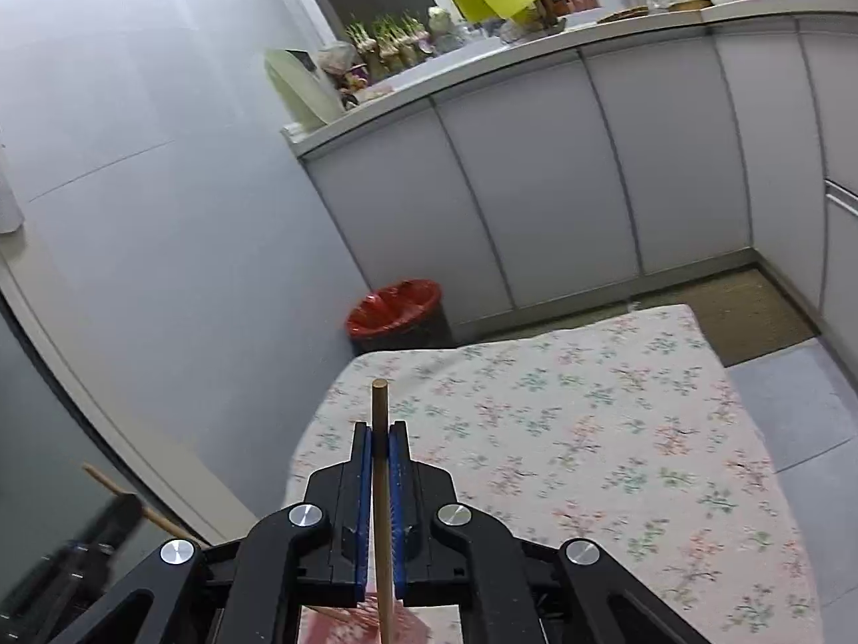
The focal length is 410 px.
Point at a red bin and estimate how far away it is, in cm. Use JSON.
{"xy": [414, 318], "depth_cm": 93.1}
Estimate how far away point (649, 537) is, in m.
0.29
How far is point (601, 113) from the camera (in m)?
0.79
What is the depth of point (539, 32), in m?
1.00
